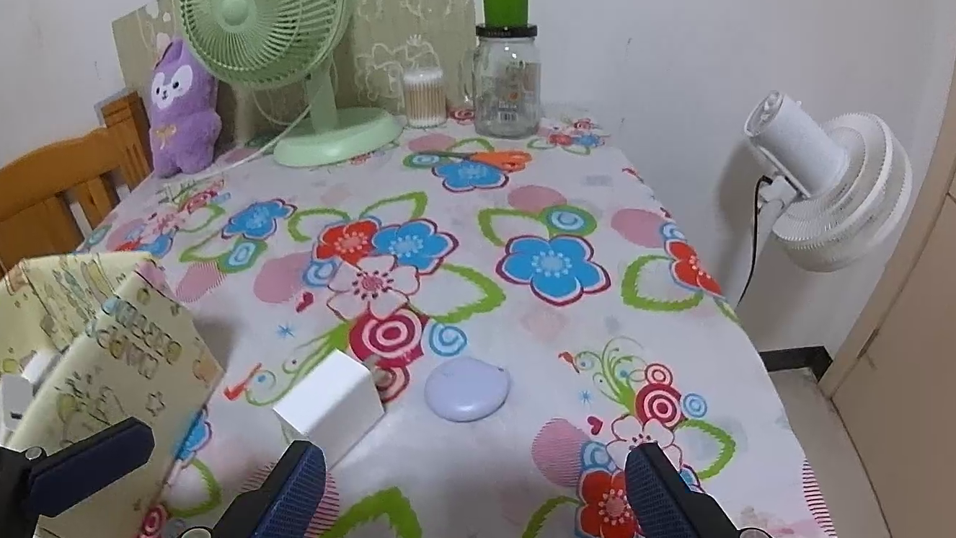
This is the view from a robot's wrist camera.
Question: If pixel rows were numbered from the bottom of the photo upward, which of the white charger block at (331,409) or the purple plush at (182,94) would sit on a lower-numbered row?
Answer: the white charger block

Question: Which of the white charger block at (331,409) or the purple plush at (182,94) could the wrist camera touch with a longer straight move?
Answer: the purple plush

Question: If the white charger block at (331,409) were nudged slightly leftward in the image, would it get farther sideways from the purple plush at (182,94)?
Answer: no

Question: Scanning the photo bottom row first and moving up, which gets encountered earlier, the purple plush at (182,94) or the white charger block at (331,409)?
Answer: the white charger block

Question: Which way would a fan aimed from the purple plush at (182,94) at the white charger block at (331,409) push the air, left or right as seen by the camera?
Answer: right

Question: If a lamp at the camera lit two equally pale objects, which would get more light, the purple plush at (182,94) or the white charger block at (331,409)?
Answer: the white charger block

